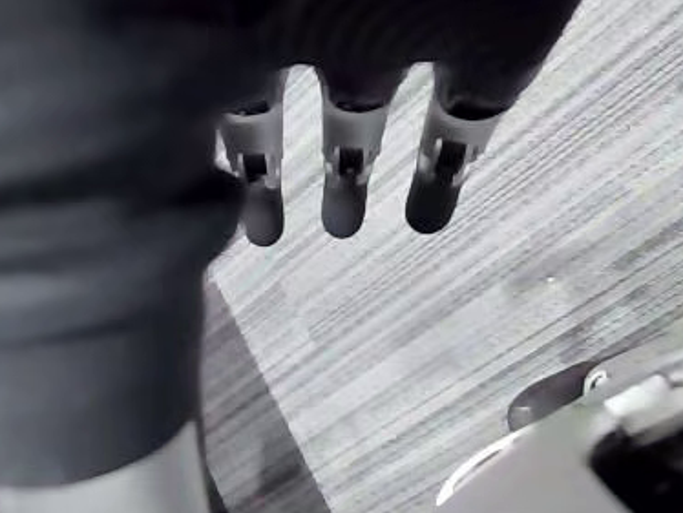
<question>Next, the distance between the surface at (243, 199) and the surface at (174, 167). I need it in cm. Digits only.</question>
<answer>1.1</answer>
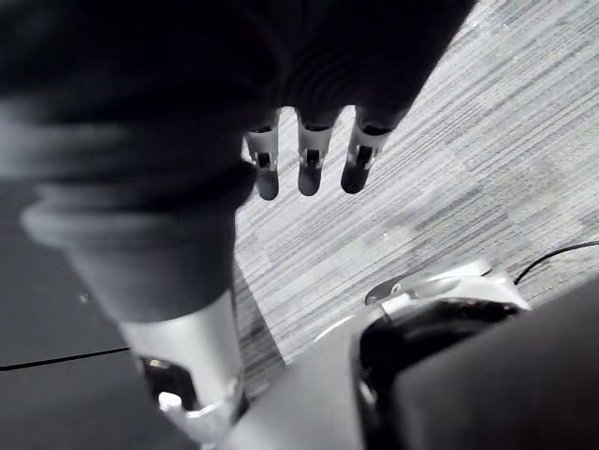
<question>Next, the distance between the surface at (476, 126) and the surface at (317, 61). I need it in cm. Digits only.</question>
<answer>62.1</answer>
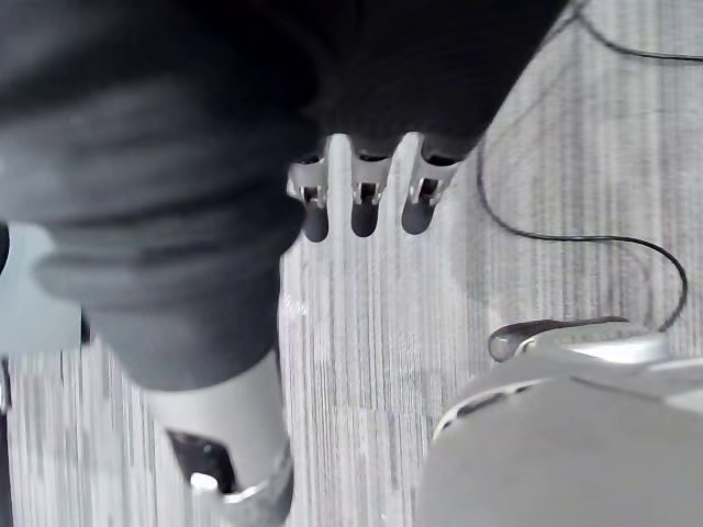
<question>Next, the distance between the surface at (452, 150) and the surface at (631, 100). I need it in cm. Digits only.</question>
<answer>56.0</answer>
